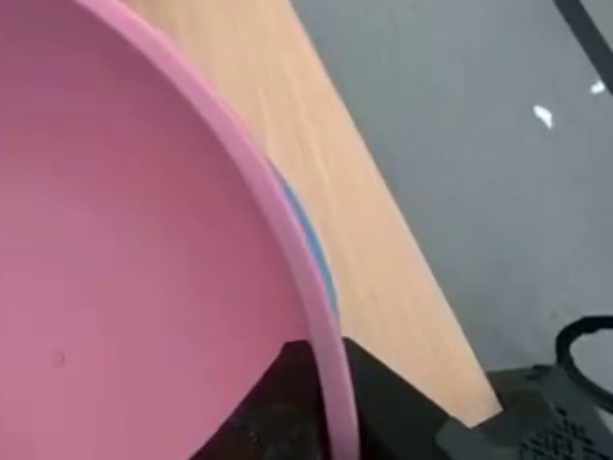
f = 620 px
Prompt: Of the point at (77,58) and the point at (575,41), is the latter farther from the camera?
[A] Yes
[B] No
Response: [A] Yes

Prompt: What's the difference between how far the point at (537,182) is and how far the point at (419,420) is from the camera?
[A] 2.92 metres
[B] 1.38 metres
Response: [B] 1.38 metres

Prompt: Please compute the straight-line distance between the point at (419,420) and the point at (75,264).
[A] 0.04 metres
[B] 0.36 metres
[C] 0.09 metres
[D] 0.18 metres
Response: [C] 0.09 metres

Prompt: distance from camera to the point at (75,264)?
[A] 0.06 metres
[B] 0.13 metres
[C] 0.20 metres
[D] 0.09 metres
Response: [B] 0.13 metres

Prompt: What depth would a depth sensor at the camera report for the point at (440,35)?
[A] 1.52 metres
[B] 2.79 metres
[C] 9.39 metres
[D] 5.12 metres
Response: [A] 1.52 metres

Prompt: How far into the scene is the point at (484,115), counting from the camera?
[A] 0.32 metres
[B] 1.48 metres
[C] 0.69 metres
[D] 0.15 metres
Response: [B] 1.48 metres

Prompt: How far do you reckon the point at (537,182) is from the point at (440,35)?
[A] 0.41 metres
[B] 0.70 metres
Response: [A] 0.41 metres

